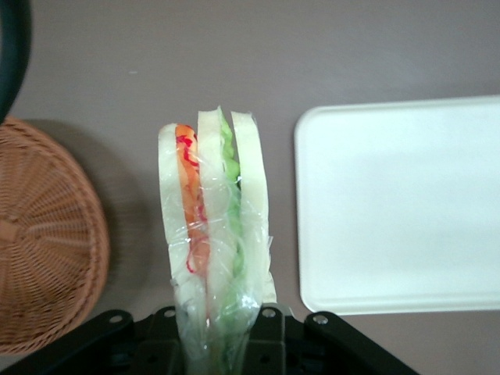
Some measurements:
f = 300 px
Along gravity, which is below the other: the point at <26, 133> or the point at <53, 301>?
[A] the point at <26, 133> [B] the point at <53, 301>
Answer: B
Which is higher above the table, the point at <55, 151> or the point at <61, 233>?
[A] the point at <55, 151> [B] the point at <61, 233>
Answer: A
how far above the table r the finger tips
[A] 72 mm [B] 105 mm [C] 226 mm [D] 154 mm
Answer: C
